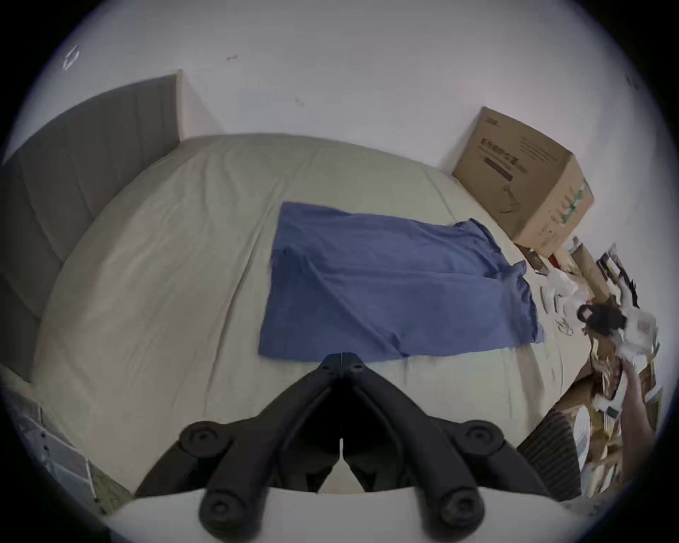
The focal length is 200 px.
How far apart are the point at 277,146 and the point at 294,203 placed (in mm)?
414

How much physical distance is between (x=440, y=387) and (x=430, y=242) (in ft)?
1.003

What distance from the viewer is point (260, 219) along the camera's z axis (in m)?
0.349

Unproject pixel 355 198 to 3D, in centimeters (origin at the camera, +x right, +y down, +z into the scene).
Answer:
(3.9, -18.5, 47.6)

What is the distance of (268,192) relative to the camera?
16.24 inches

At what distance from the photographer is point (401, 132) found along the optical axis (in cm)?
83.1

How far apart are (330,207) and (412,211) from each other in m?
0.232

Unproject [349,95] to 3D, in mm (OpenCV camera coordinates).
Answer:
(42, -797, 675)

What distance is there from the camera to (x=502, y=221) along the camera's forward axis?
27.63 inches

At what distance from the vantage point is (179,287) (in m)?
0.227

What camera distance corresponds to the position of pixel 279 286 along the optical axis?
271 mm

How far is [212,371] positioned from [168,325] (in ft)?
0.297

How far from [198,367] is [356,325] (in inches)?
8.05

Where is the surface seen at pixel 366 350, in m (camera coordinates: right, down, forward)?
(0.034, 0.099, 0.240)

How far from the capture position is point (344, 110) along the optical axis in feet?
2.400

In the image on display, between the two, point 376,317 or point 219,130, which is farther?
point 219,130

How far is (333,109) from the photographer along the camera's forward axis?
2.376 feet

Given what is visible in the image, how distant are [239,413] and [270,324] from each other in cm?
11.3

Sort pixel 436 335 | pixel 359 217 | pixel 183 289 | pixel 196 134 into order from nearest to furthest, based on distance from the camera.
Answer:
1. pixel 183 289
2. pixel 436 335
3. pixel 359 217
4. pixel 196 134

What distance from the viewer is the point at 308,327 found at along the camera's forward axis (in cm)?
24.3

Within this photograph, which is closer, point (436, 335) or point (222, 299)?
point (222, 299)

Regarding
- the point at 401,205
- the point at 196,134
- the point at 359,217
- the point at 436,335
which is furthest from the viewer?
the point at 196,134
